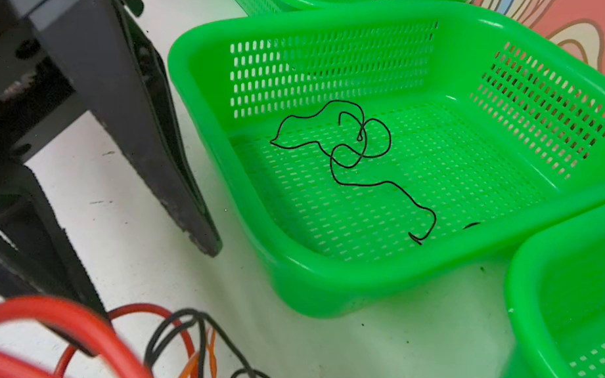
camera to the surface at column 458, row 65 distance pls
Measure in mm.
516
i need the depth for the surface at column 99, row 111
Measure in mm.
112
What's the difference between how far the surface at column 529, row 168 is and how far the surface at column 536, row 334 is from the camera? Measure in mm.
243
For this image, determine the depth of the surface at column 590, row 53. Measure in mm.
520
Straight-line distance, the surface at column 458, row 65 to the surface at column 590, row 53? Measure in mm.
144
